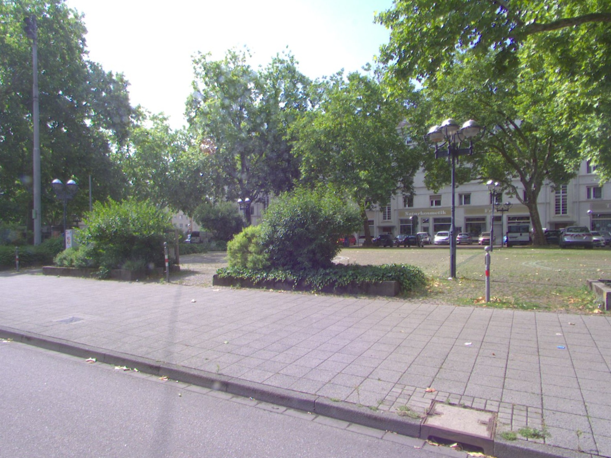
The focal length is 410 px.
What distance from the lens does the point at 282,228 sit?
9.65 meters

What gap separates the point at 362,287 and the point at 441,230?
60.6 metres

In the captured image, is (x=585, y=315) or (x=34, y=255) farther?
(x=34, y=255)

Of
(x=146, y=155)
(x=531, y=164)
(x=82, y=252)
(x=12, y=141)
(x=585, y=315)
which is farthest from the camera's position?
(x=146, y=155)

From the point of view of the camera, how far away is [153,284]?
431 inches

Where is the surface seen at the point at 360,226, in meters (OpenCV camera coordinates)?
(1.23, -0.06, 9.28)

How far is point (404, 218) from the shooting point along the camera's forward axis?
201 ft

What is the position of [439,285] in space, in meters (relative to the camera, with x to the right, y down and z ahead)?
(3.06, 1.25, 9.54)

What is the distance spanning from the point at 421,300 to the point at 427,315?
123 centimetres

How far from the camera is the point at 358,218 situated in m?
9.36

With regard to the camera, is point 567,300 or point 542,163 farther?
point 542,163

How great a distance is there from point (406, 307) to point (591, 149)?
57.0ft

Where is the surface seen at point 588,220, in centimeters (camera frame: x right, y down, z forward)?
(3373, -96, 5118)

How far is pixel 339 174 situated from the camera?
3912 cm

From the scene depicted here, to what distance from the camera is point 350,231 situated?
932 centimetres

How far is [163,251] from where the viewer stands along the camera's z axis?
13713 mm

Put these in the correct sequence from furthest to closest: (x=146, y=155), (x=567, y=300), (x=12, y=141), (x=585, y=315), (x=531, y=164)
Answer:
1. (x=146, y=155)
2. (x=531, y=164)
3. (x=12, y=141)
4. (x=567, y=300)
5. (x=585, y=315)

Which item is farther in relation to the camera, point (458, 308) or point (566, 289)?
point (566, 289)

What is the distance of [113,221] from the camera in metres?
12.5

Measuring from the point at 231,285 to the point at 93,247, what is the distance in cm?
587

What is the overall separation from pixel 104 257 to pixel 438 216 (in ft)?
173

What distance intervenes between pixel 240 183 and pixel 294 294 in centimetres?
4397

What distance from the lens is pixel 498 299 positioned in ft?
25.4
